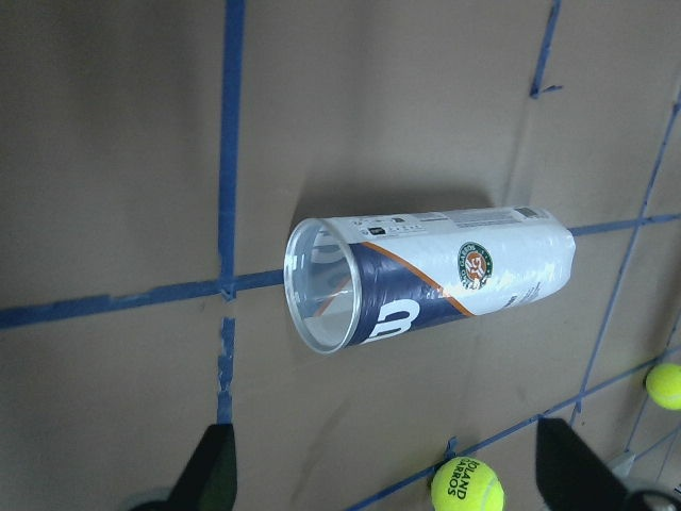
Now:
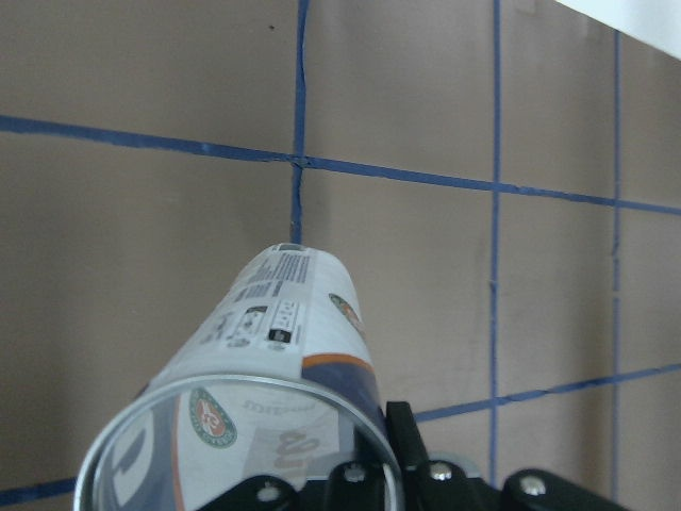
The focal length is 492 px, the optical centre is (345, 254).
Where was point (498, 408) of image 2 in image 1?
[641, 227]
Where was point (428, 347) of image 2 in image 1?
[613, 162]
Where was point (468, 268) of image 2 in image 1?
[664, 82]
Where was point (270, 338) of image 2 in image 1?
moved
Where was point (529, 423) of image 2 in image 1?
[656, 243]
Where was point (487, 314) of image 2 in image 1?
[662, 134]
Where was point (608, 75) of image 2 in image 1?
out of view
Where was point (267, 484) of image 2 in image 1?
on the gripper
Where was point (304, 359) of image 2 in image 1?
moved
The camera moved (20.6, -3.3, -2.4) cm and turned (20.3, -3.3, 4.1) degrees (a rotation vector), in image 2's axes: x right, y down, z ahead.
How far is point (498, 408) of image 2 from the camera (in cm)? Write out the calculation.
In image 1: (641, 227)
Lens distortion: small
Without the rotation = (641, 227) rotated by (-20.3, 3.3, -4.1) degrees = (697, 384)
Shift in x = 697 - 498 = 199 px
Pixels from centre = 697 - 345 = 352 px
Depth = (focal length * move right - pixels from centre * move ahead) / shift = (492 * 20.6 - 352 * (-2.4)) / 199 = (10135.2 - (-844.8)) / 199 = 10980 / 199 = 55.2 cm
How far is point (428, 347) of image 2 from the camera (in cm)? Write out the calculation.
In image 1: (613, 162)
Lens distortion: small
Without the rotation = (613, 162) rotated by (-20.3, 3.3, -4.1) degrees = (647, 317)
Shift in x = 647 - 428 = 219 px
Pixels from centre = 647 - 345 = 302 px
Depth = (focal length * move right - pixels from centre * move ahead) / shift = (492 * 20.6 - 302 * (-2.4)) / 219 = (10135.2 - (-724.8)) / 219 = 10860 / 219 = 49.6 cm
